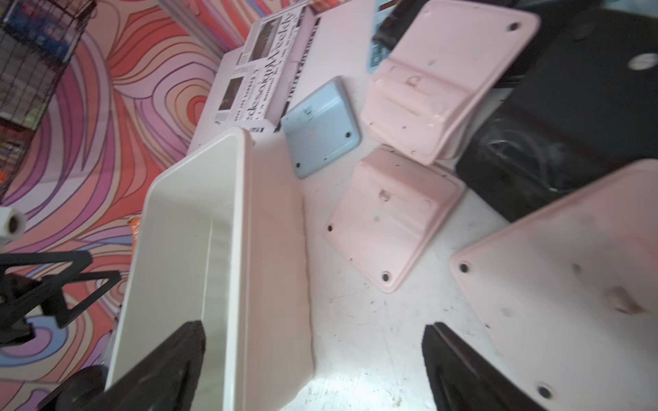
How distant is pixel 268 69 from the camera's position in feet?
1.519

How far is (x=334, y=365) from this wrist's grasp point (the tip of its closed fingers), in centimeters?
22.3

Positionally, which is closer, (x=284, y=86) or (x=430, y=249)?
(x=430, y=249)

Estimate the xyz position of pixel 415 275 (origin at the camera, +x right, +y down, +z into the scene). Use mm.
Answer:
(110, 73, 258)

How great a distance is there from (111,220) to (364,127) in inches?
25.23

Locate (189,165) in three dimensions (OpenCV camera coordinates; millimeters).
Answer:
(-178, -51, 320)

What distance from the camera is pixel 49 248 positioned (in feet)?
1.627

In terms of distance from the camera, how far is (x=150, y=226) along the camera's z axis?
1.076 feet

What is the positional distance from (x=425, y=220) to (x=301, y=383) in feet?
0.702

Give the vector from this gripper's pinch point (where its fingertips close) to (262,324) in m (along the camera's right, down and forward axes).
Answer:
(-0.052, 0.053, 0.118)

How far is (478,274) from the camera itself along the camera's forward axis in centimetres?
20.3

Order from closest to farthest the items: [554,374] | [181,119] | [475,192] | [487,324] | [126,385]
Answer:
[126,385] → [554,374] → [487,324] → [475,192] → [181,119]

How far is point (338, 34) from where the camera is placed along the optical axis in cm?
44.6

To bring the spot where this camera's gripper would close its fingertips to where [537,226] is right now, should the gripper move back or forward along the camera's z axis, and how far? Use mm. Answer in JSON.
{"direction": "forward", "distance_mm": 68}

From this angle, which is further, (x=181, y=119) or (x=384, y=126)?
(x=181, y=119)

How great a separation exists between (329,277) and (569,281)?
0.734ft

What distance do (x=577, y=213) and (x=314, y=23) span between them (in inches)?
20.64

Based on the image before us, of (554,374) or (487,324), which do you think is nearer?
(554,374)

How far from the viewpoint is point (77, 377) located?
33.7cm

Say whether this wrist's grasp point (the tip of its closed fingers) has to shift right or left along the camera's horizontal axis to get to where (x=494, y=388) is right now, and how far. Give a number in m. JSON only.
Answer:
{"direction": "right", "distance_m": 0.047}

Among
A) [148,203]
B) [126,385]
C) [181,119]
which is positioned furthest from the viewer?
[181,119]

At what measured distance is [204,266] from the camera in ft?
1.217

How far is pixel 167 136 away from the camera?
0.650 metres

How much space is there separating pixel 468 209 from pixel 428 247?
0.058 meters

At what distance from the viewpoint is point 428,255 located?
25.7 centimetres

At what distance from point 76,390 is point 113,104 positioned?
54.3 centimetres

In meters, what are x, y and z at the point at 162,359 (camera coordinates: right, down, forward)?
(-0.050, 0.046, 0.074)
